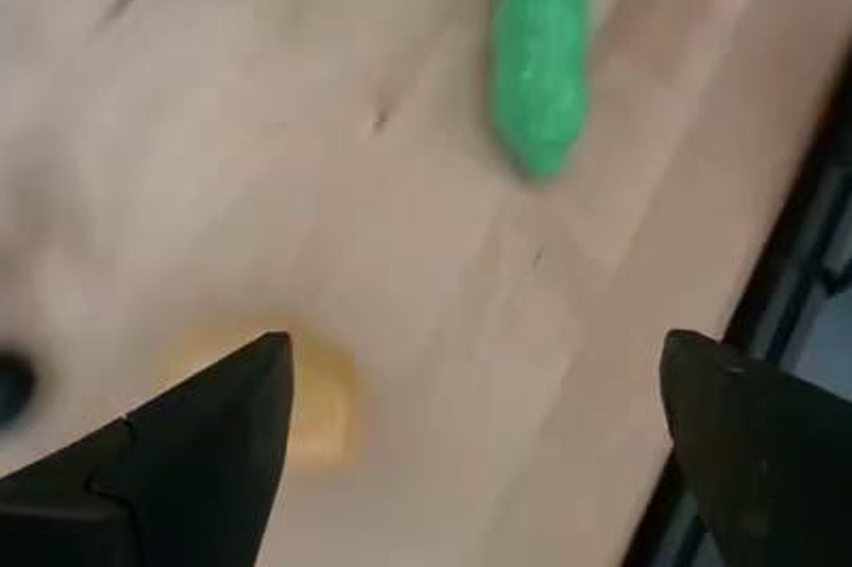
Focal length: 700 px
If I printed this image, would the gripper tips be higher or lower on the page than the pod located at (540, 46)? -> Lower
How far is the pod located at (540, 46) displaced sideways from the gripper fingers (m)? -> 0.033 m right
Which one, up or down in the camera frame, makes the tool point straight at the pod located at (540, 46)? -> Up
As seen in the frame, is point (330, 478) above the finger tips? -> No
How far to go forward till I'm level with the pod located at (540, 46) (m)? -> 0.121 m
